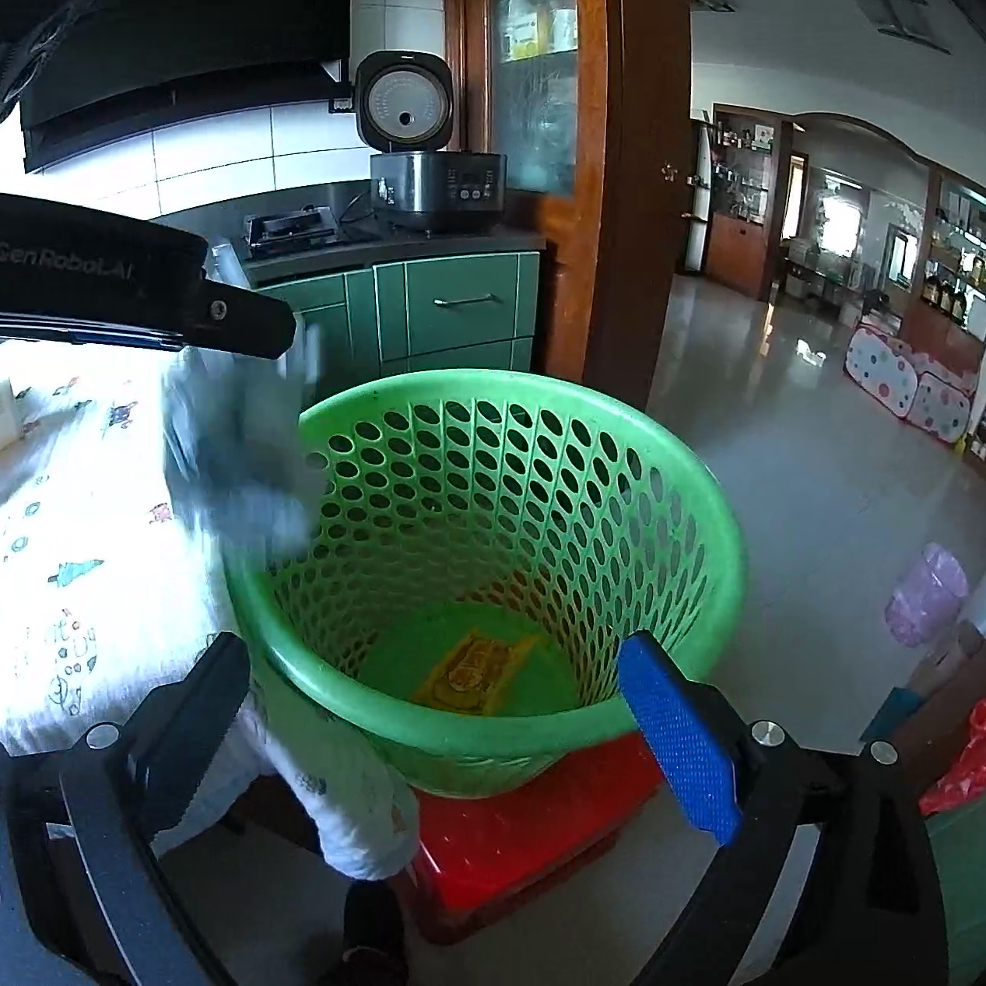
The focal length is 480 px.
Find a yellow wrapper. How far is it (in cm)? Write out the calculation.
Location: (468, 682)
Opposite edges: (446, 654), (508, 688)
Size in pixels = sqrt((508 - 446)**2 + (688 - 654)**2) = 71 px
Physical size ~ 6.0 cm
Distance = focal length * physical size / size in pixels = 480 * 6.0 / 71 = 40.6 cm
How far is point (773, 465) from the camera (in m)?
1.585
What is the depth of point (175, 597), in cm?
16.7
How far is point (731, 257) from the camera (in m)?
3.678
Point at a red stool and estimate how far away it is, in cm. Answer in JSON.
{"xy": [485, 857], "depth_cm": 29.8}
